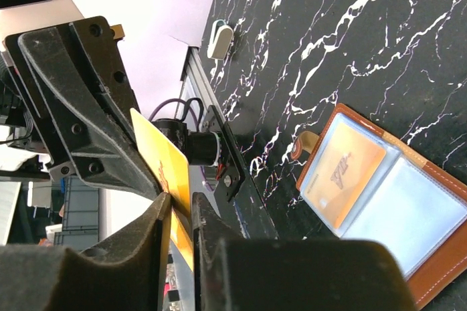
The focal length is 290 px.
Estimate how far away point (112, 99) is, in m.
0.174
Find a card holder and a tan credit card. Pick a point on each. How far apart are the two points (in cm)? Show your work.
Card holder: pixel (430, 237), depth ~ 19.1 cm
Tan credit card: pixel (352, 157), depth ~ 25.1 cm
Offset in the image plane ~ 5.8 cm
Depth offset = 25.1 - 19.1 = 6.0 cm
Distance = sqrt(offset in the image plane**2 + depth offset**2) = sqrt(5.8**2 + 6.0**2) = 8.3 cm
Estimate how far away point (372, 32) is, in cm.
24.7
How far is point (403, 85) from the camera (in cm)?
22.1
